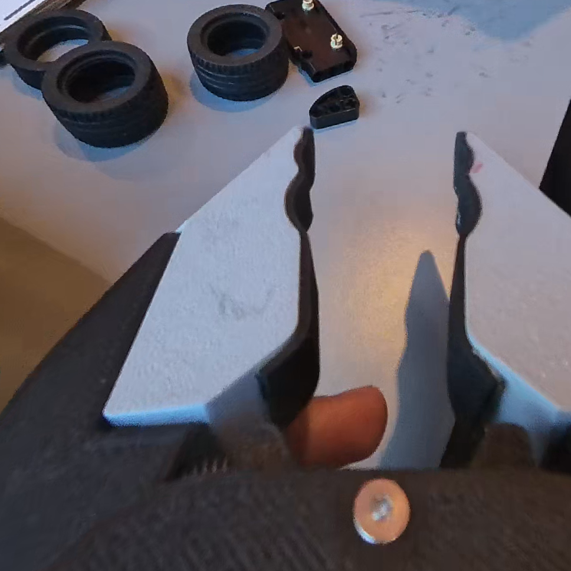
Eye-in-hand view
distance between pixel <383, 161> and pixel <495, 134> (inches): 2.2
pixel <406, 227> ↔ pixel <49, 334> distance (inches): 5.1
depth at pixel <535, 206> (inches): 3.5
pixel <476, 156> depth (inches): 4.1
pixel <49, 334> camera range (inches): 7.5
